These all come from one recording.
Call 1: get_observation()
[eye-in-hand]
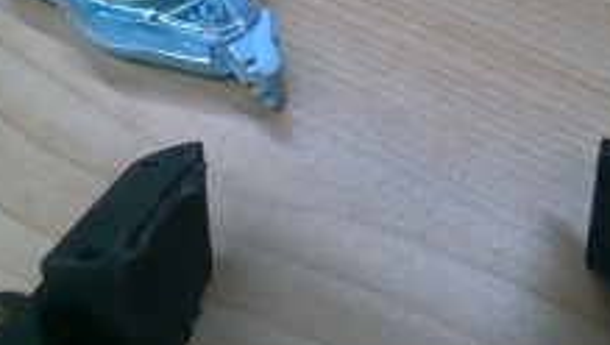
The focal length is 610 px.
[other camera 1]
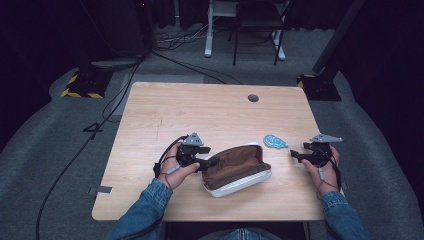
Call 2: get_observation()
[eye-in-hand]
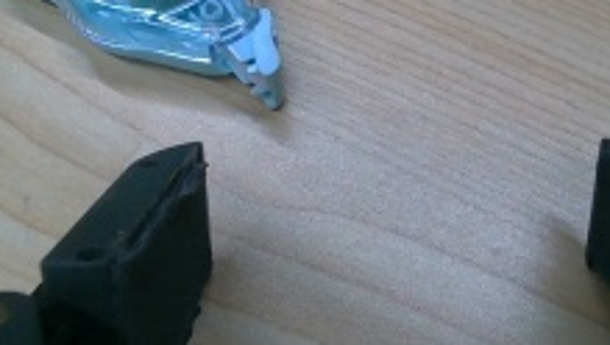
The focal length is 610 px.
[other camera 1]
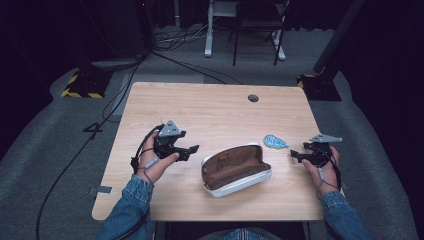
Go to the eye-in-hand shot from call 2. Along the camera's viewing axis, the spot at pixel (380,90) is 124 millimetres out.
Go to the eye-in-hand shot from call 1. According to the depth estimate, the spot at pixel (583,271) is 104 millimetres from the camera.
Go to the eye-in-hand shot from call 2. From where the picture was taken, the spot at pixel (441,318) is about 102 millimetres away.
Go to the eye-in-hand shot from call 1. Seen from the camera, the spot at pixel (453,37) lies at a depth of 129 millimetres.
